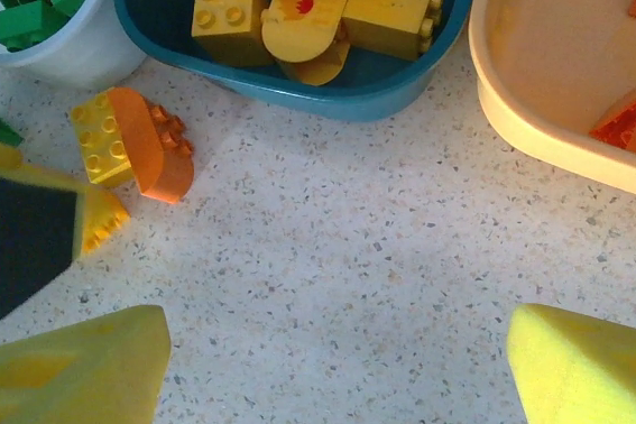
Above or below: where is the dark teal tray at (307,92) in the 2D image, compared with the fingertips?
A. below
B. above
B
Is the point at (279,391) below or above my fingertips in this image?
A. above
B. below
B
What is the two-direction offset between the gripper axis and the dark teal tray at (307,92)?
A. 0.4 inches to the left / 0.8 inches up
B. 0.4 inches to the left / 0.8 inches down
A
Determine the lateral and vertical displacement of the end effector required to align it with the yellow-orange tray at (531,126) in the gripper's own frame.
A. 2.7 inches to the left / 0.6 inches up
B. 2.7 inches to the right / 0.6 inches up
B
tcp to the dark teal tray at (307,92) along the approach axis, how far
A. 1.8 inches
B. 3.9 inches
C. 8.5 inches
B
